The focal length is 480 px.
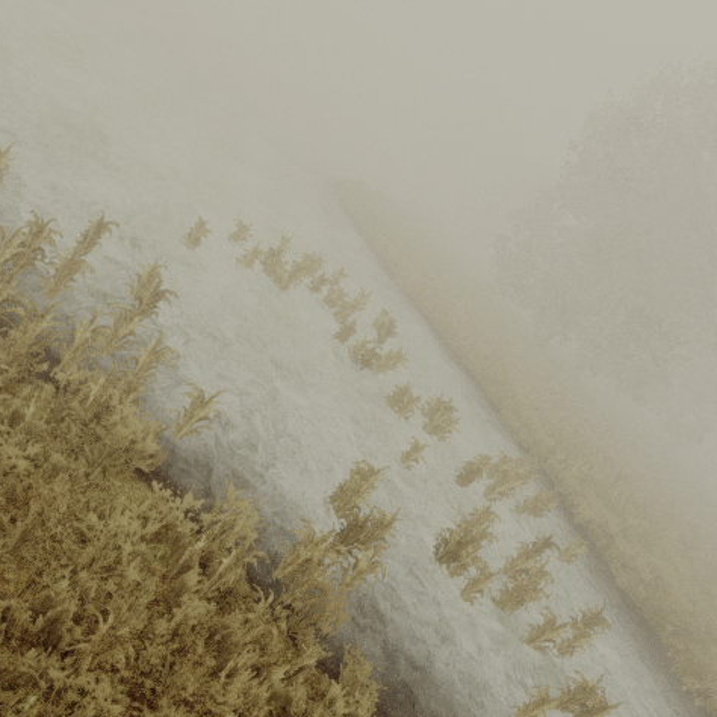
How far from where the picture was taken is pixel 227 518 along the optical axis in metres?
4.38

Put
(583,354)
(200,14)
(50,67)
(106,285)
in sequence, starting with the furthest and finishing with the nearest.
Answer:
(200,14), (583,354), (50,67), (106,285)

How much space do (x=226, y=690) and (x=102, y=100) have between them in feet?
43.9

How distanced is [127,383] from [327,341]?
6.46 m

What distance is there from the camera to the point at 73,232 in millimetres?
6920

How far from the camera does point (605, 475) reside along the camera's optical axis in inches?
597

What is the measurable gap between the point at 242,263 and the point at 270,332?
1726 millimetres

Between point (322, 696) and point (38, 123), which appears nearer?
point (322, 696)

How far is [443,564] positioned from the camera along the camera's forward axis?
743 centimetres

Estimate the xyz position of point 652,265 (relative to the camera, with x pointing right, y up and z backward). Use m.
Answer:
(14.47, 4.64, -23.75)

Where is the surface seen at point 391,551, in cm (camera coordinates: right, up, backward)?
(44, -261, -674)

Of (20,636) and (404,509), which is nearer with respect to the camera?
(20,636)

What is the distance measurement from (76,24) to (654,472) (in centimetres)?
3108

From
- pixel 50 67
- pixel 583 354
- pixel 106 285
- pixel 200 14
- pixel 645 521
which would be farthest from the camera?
pixel 200 14

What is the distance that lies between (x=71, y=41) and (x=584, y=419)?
22200 mm

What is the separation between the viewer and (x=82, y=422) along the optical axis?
14.4 ft

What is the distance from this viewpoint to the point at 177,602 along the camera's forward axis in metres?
3.96

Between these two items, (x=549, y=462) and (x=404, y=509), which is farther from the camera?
(x=549, y=462)

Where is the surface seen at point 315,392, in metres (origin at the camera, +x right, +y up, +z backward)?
(-0.76, -0.58, -8.57)

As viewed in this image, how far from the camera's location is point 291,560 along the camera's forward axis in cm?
485

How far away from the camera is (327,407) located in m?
8.47
